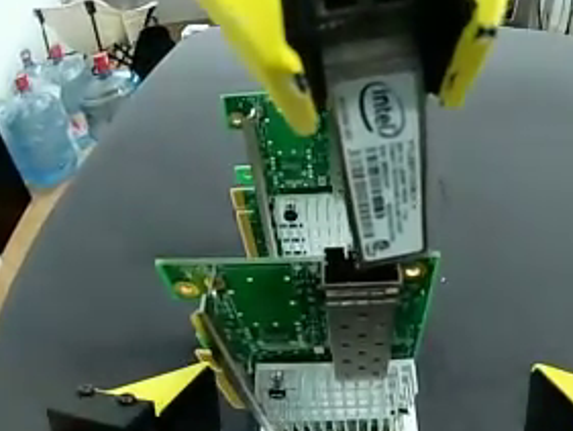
camera depth of the surface at (174, 115) (centimeters): 45.7
viewer distance to the silver optical module at (374, 156) (centimeters): 6.2
camera depth of the surface at (541, 280) (centimeters): 24.9
straight-line distance the silver optical module at (374, 156) to the surface at (341, 303) (centimeters): 3.6
Distance (the surface at (174, 115), the surface at (96, 223)) (centimeters): 16.7
camera depth of the surface at (341, 303) (centimeters): 8.6
Euclidean distance the surface at (47, 43) to the surface at (45, 45) (centimeters): 2.6
